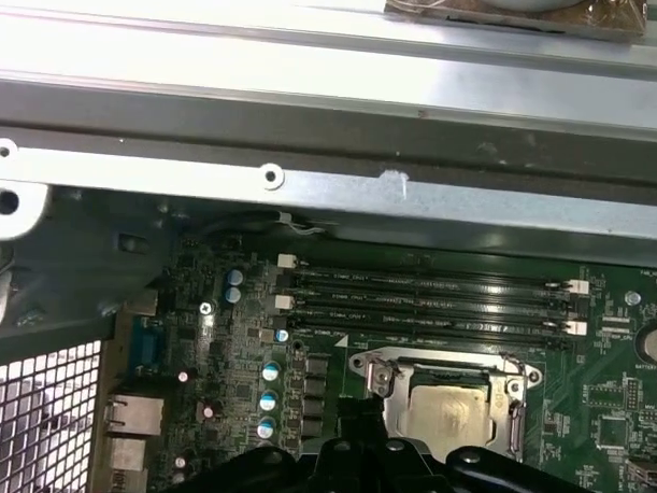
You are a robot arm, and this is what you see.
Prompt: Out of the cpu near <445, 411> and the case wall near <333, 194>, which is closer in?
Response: the case wall

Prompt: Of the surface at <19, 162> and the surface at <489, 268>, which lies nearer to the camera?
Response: the surface at <19, 162>

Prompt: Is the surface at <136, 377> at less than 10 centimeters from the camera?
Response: no

